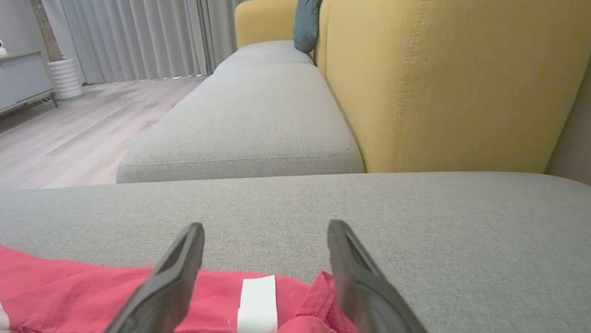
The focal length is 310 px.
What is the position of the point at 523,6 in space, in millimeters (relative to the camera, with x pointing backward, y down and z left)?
(-490, -226, -324)

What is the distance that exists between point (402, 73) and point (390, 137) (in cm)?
11.4

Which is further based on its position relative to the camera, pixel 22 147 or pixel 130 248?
pixel 22 147

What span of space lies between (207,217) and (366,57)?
52.9 centimetres

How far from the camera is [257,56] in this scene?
1.910 m

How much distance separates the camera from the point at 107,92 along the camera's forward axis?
10.544 feet

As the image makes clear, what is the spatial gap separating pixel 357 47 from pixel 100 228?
0.713 m

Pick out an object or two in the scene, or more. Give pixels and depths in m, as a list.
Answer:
- pale wooden floor [67, 137]: 1.911 m
- teal pillow [310, 4]: 1.749 m

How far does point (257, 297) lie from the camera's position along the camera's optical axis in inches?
8.06

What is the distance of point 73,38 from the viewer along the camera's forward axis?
3.530 m

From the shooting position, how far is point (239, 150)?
663 mm

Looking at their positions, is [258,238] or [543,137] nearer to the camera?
[258,238]

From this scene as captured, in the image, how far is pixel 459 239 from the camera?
32.6 centimetres

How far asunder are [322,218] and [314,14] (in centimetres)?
163.8

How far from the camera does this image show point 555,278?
10.94 inches

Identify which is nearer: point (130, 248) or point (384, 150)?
point (130, 248)

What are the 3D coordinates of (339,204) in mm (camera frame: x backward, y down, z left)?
(-387, 48, -54)

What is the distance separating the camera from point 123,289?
0.769 feet
